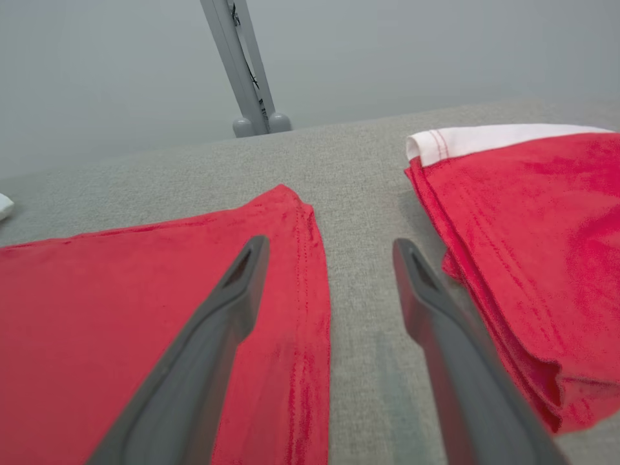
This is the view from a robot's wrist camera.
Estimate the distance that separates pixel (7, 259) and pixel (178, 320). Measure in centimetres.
17.1
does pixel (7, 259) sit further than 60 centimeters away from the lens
Nope.
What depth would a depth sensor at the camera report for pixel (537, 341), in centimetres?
11.2
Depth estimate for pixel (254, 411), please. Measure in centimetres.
13.9
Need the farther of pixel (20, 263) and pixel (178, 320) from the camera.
pixel (20, 263)
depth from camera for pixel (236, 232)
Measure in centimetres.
21.5
